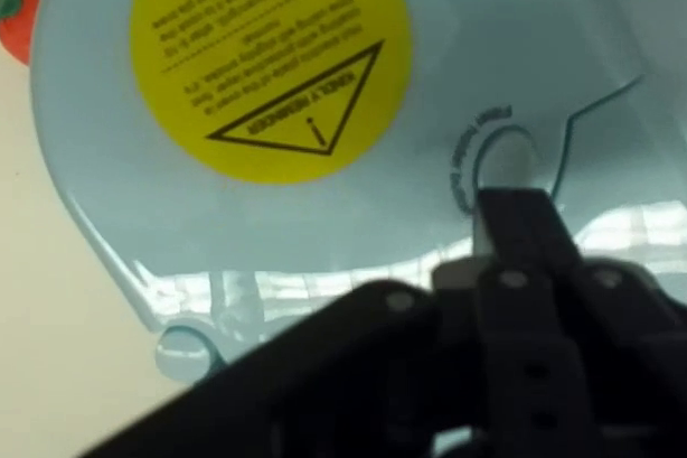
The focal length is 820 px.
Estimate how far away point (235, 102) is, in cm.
18.8
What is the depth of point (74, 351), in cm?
45.2
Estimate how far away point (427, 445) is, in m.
0.124
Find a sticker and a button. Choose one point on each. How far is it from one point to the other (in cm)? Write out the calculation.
Sticker: pixel (271, 38), depth ≈ 18.4 cm
Button: pixel (508, 156), depth ≈ 18.4 cm
Difference in the image plane ≈ 5.9 cm
Depth difference = 18.4 − 18.4 = 0.0 cm
Straight-line distance = √(difference in the image plane² + depth difference²) = √(5.9² + 0.0²) = 5.9 cm
